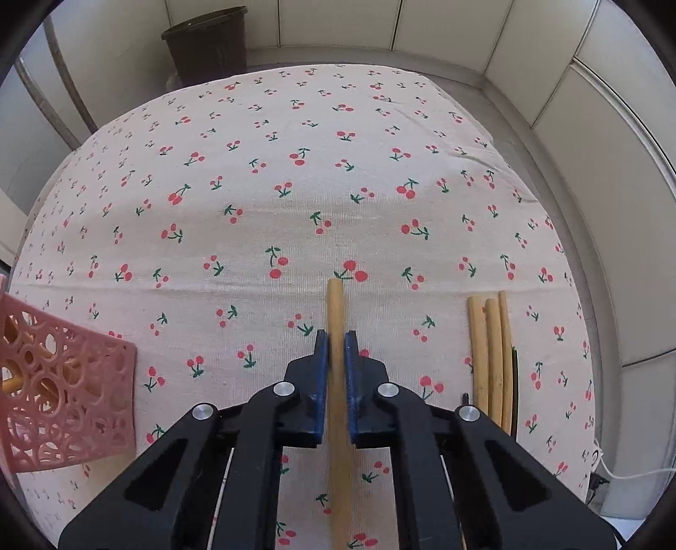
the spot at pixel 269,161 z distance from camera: 16.2 cm.
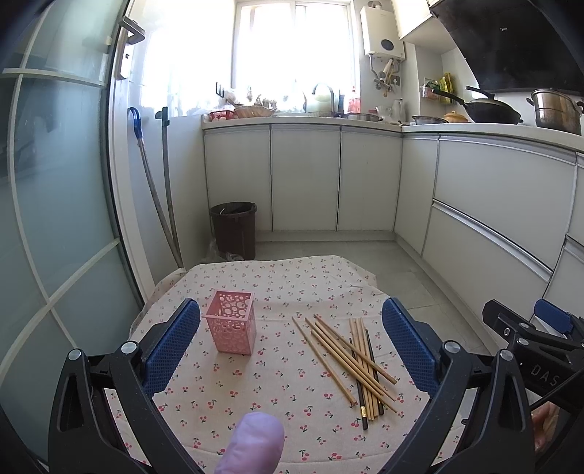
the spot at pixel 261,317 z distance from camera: 47.7 cm.
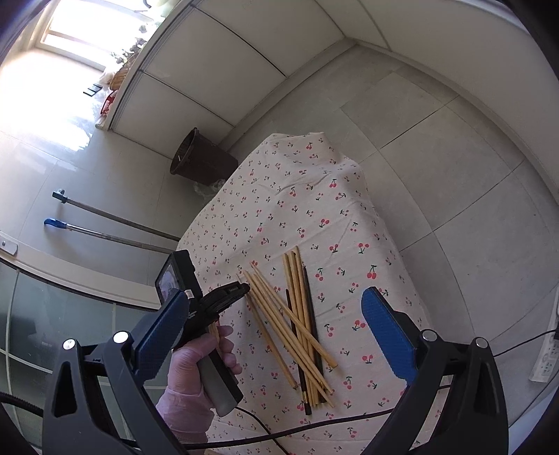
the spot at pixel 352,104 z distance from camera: 69.1 cm.
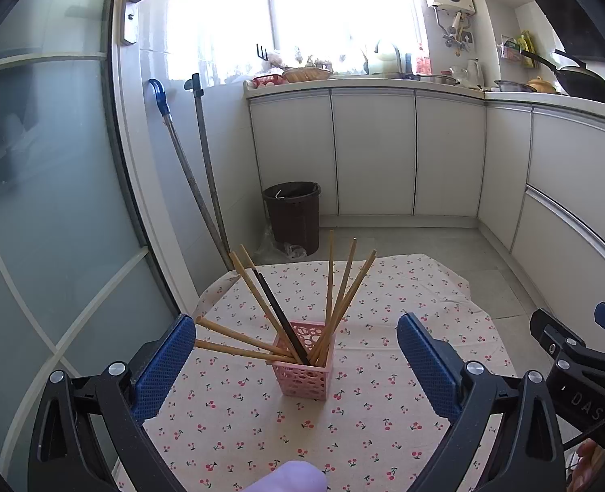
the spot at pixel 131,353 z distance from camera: 31.9 cm.
